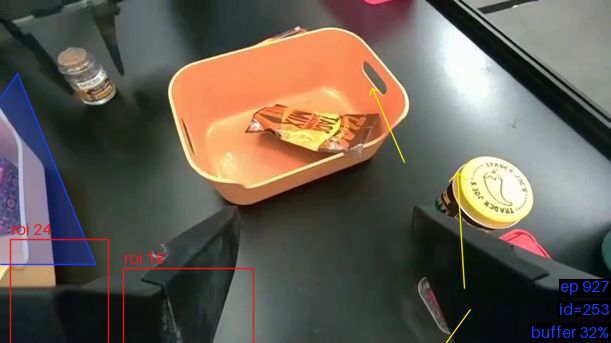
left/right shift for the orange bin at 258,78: 6.4 cm to the left
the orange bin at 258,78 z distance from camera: 34.4 cm
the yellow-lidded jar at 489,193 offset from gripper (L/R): 10.9 cm to the right
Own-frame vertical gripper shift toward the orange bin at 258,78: up
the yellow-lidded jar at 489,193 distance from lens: 20.2 cm
